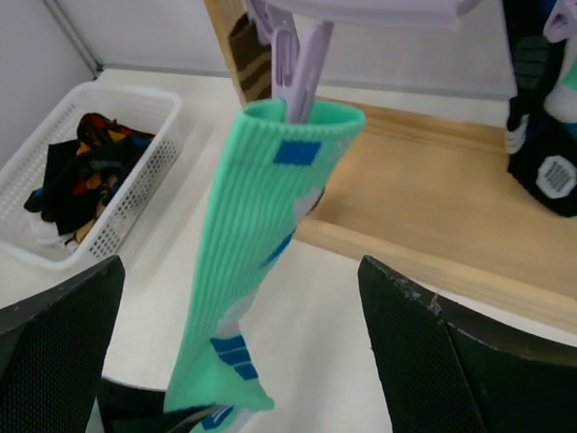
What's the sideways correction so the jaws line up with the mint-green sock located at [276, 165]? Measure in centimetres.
Right 1.8 centimetres.
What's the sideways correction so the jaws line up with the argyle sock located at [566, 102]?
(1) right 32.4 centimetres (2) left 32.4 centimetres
(1) right 32.4 centimetres
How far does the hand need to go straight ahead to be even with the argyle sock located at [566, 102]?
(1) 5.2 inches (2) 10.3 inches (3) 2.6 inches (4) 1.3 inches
(2) 10.3 inches
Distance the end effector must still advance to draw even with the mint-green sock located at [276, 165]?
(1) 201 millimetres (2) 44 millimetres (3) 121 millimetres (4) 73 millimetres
(4) 73 millimetres
